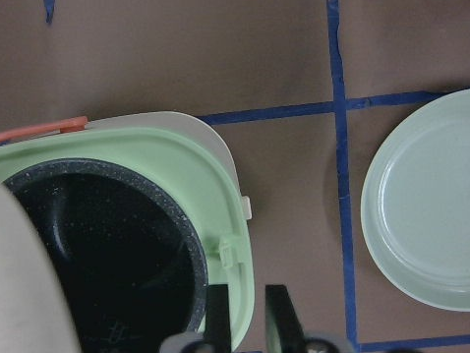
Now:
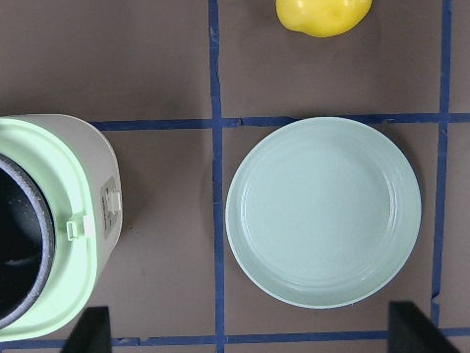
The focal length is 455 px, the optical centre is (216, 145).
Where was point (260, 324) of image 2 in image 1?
[398, 330]
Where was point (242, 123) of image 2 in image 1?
[370, 103]
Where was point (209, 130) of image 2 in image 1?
[331, 114]
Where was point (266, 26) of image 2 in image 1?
out of view
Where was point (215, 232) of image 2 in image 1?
[343, 231]
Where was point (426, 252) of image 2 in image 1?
out of view
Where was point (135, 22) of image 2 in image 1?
out of view
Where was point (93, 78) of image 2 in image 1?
[193, 65]
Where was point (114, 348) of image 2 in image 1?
out of view
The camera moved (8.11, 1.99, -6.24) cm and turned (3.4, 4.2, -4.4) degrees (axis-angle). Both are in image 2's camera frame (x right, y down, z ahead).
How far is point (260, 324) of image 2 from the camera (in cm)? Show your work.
Match in image 1: (398, 330)
Lens distortion: small
With the camera's turn undone = (398, 330) rotated by (-3.4, -4.2, 4.4) degrees = (349, 369)
Disparity in x = 349 - 260 = 89 px
Pixels from centre = 349 - 216 = 133 px
Depth = (focal length × move right - pixels from centre × move ahead) / disparity = (455 × 8.11 - 133 × (-6.24)) / 89 = (3690.05 - (-829.92)) / 89 = 4519.97 / 89 = 50.8 cm
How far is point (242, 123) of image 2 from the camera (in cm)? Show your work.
Match in image 1: (370, 103)
Lens distortion: small
With the camera's turn undone = (370, 103) rotated by (-3.4, -4.2, 4.4) degrees = (335, 141)
Disparity in x = 335 - 242 = 93 px
Pixels from centre = 335 - 216 = 119 px
Depth = (focal length × move right - pixels from centre × move ahead) / disparity = (455 × 8.11 - 119 × (-6.24)) / 93 = (3690.05 - (-742.56)) / 93 = 4432.61 / 93 = 47.7 cm
